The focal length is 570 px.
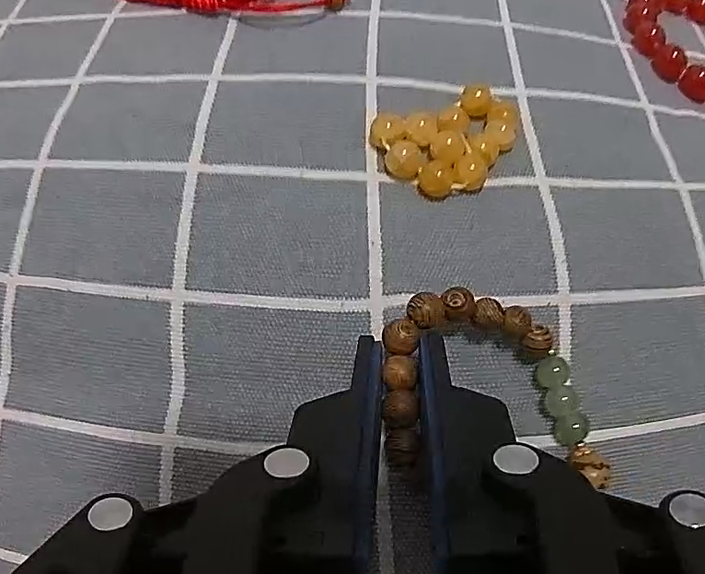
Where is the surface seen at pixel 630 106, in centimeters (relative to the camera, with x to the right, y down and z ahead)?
(9.8, -6.2, 17.4)

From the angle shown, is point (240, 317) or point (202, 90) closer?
point (240, 317)

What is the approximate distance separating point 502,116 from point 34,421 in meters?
0.156

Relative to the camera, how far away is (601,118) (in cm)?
17.0

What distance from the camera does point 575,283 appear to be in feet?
0.470

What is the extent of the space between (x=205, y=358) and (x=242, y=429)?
0.019m

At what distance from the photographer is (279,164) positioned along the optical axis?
0.503 ft

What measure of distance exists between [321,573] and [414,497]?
0.191 ft

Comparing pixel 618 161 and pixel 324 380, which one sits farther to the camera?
pixel 618 161

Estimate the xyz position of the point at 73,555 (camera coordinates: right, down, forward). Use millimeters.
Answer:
(-35, 34, 59)

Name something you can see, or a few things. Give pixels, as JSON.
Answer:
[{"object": "wooden bead bracelet", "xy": [498, 325]}]

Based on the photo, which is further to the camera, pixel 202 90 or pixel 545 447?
pixel 202 90

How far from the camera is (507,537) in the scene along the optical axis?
6.8cm

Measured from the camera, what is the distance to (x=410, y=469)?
12.3cm

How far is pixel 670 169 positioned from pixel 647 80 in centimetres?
4.3

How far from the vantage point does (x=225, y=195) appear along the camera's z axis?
14.9cm

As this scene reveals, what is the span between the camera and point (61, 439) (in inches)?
4.83

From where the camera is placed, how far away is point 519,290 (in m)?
0.142
